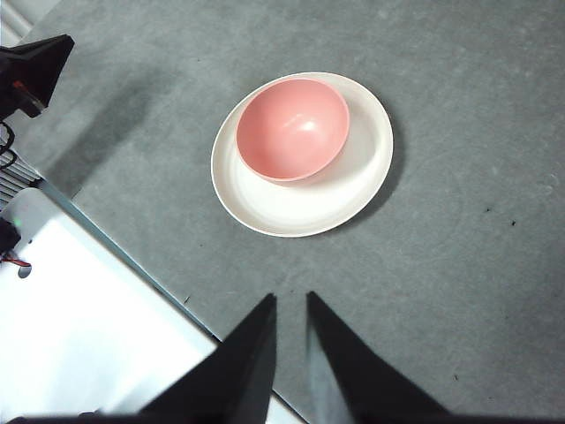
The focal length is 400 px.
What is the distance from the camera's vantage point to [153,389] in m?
0.399

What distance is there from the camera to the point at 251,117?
439mm

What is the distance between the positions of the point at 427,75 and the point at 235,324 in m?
0.346

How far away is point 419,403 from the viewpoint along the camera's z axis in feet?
0.225

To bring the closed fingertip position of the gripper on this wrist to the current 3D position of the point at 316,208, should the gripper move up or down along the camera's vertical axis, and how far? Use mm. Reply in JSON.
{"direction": "up", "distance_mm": 33}

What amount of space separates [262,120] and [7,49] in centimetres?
28.3

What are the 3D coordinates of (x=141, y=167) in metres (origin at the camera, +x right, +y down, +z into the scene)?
(-0.189, -0.056, 0.510)

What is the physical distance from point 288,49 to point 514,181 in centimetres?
31.6

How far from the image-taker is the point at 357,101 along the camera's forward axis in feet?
1.475

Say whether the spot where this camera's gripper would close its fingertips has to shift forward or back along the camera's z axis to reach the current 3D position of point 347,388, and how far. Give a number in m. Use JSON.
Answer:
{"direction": "back", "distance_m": 0.050}

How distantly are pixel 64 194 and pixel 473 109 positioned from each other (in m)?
0.507

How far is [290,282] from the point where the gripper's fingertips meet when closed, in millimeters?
285

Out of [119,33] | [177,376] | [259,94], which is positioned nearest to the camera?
[177,376]

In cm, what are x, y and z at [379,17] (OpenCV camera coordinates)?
(11.3, -24.4, 50.3)

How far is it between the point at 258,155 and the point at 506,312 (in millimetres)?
284

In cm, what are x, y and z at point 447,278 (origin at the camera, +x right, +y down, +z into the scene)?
(14.5, 6.3, 36.8)

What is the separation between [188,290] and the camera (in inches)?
16.97

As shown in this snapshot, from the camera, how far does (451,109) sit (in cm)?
43.0

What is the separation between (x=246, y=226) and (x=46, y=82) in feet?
0.928

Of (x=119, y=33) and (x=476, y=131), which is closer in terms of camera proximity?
(x=476, y=131)

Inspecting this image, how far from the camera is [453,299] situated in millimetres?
361

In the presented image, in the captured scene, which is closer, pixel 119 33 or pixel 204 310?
pixel 204 310

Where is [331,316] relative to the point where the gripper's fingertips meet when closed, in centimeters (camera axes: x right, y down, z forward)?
(1.0, -0.2, -1.8)

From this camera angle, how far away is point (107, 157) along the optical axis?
530 mm

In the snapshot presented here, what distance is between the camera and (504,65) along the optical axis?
0.434 m

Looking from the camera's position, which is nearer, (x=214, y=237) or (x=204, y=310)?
(x=204, y=310)

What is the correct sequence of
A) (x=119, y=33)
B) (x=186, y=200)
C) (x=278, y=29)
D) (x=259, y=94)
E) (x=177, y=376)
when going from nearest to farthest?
(x=177, y=376)
(x=259, y=94)
(x=186, y=200)
(x=278, y=29)
(x=119, y=33)
